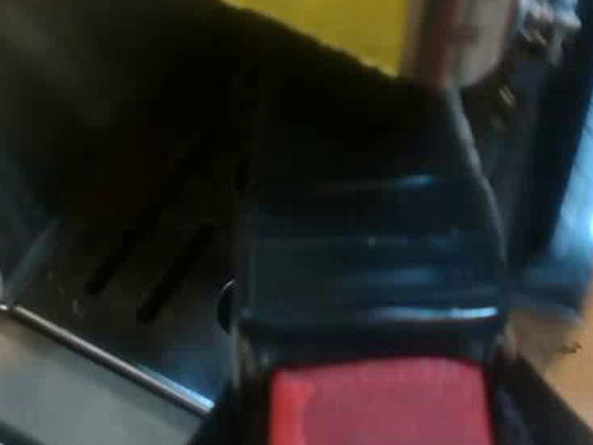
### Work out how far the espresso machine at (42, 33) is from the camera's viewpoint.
219 mm

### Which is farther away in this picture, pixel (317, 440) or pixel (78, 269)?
Pixel (78, 269)

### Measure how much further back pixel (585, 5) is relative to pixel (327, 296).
82 mm

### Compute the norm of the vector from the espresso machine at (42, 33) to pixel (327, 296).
151 mm

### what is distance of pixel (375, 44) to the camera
79 mm

